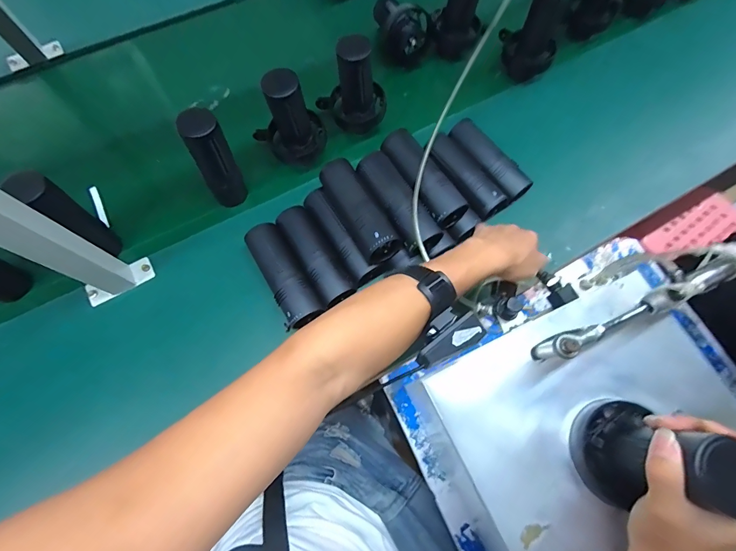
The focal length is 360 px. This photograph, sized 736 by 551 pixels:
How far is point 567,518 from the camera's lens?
1.137ft

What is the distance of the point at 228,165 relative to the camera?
21.95 inches

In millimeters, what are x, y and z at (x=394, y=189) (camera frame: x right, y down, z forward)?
(38, -122, 512)

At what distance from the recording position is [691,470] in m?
0.260

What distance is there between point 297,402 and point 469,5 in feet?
2.485

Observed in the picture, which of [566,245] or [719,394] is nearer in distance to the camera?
[719,394]

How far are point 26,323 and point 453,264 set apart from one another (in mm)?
648

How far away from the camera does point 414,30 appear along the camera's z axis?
68.4 cm

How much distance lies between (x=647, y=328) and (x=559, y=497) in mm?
215

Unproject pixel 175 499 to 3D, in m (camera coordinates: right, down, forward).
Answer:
(-0.100, 0.117, 0.188)

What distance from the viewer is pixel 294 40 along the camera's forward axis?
56.52 inches

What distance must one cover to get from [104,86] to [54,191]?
1020 mm

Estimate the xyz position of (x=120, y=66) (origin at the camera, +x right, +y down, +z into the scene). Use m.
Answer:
(-0.834, -0.707, 1.219)

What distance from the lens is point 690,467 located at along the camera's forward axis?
26.0cm

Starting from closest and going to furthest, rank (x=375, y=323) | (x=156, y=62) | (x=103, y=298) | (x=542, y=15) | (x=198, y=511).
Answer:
(x=198, y=511) < (x=375, y=323) < (x=103, y=298) < (x=542, y=15) < (x=156, y=62)

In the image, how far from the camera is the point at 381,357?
319mm

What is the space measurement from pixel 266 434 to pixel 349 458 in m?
0.329

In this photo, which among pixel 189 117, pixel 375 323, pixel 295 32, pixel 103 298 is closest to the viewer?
pixel 375 323

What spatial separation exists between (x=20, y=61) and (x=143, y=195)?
43.5 cm

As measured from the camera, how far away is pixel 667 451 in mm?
272

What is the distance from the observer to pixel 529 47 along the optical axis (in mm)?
653

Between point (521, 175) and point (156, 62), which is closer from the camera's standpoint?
point (521, 175)
